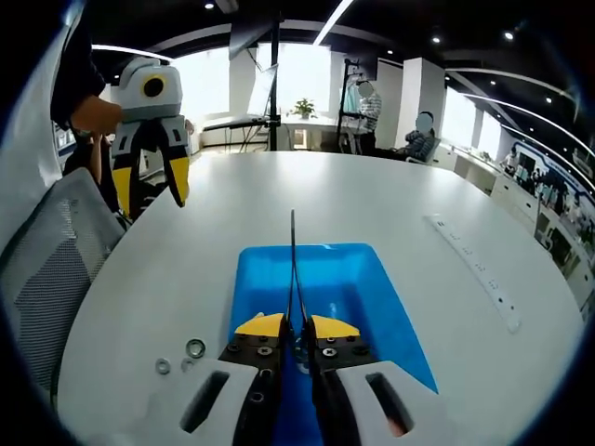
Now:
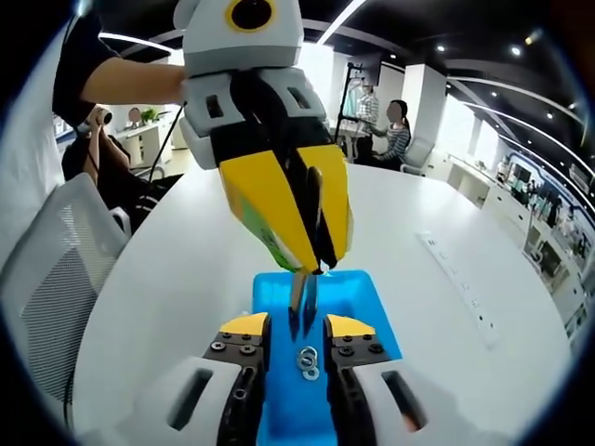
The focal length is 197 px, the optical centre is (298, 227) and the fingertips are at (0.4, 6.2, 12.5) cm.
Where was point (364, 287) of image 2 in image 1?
[369, 263]
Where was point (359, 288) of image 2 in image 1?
[363, 264]
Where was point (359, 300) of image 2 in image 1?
[364, 277]
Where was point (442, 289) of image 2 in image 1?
[456, 269]
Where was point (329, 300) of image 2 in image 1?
[330, 278]
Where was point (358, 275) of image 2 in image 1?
[361, 249]
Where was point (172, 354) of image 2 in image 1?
[162, 342]
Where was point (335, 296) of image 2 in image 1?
[337, 274]
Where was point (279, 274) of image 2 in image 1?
[271, 248]
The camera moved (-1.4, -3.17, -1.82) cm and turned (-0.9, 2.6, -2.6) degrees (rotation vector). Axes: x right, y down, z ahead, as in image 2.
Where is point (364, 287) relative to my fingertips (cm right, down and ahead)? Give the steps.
Match in image 1: (369, 263)
Lens distortion: too large to triangulate
Depth ≈ 19.8 cm
Right of the camera ≈ 7.2 cm
Down from the camera ≈ 6.5 cm
From the fingertips = (right, down, depth) - fingertips = (7.2, 6.5, 19.8) - (0.4, 6.2, 12.5) = (6.8, 0.3, 7.3) cm
Between the fingers? no
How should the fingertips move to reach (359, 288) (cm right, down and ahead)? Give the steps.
Match in image 1: (363, 264)
Lens distortion: too large to triangulate
Depth ≈ 20.6 cm
Right of the camera ≈ 6.8 cm
Down from the camera ≈ 6.9 cm
From the fingertips = (right, down, depth) - fingertips = (6.8, 6.9, 20.6) - (0.4, 6.2, 12.5) = (6.4, 0.7, 8.1) cm
Between the fingers? no
